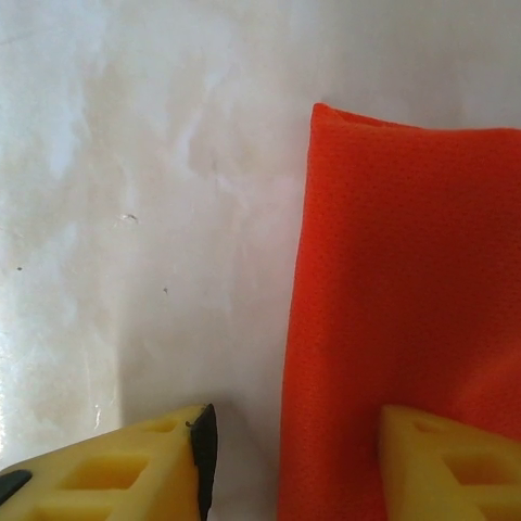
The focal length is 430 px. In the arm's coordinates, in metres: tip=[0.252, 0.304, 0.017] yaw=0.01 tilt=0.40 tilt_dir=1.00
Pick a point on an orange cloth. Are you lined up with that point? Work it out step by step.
Orange cloth: at (469, 279)
Where the gripper would land: (297, 426)
Offset right in the picture ≈ 0.037 m
Offset up in the picture ≈ 0.032 m
Picture right, in the arm's axes = (cos(yaw), sin(yaw)) = (cos(0.01), sin(0.01)) = (1.000, 0.010)
Picture up, in the arm's axes = (-sin(yaw), cos(yaw)) = (-0.010, 1.000)
Move = offset right × picture right + offset up × picture up = 0.037 × (1.000, 0.010) + 0.032 × (-0.010, 1.000) = (0.037, 0.032) m
Goal = tip + move = (0.252, 0.304) + (0.037, 0.032) = (0.289, 0.336) m
Length of the move = √(0.037² + 0.032²) = 0.049 m
Lined up (within 0.02 m)? 0.049 ≥ 0.02, so no
